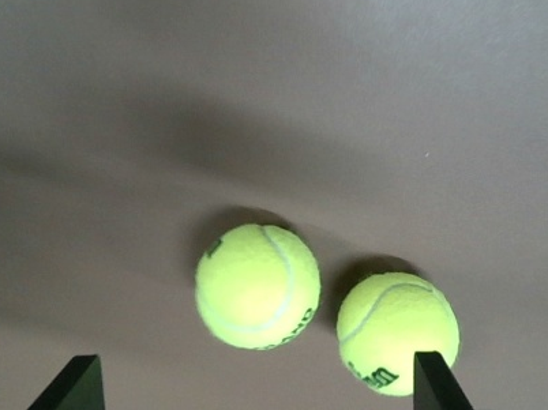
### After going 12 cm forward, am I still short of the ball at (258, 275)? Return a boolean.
false

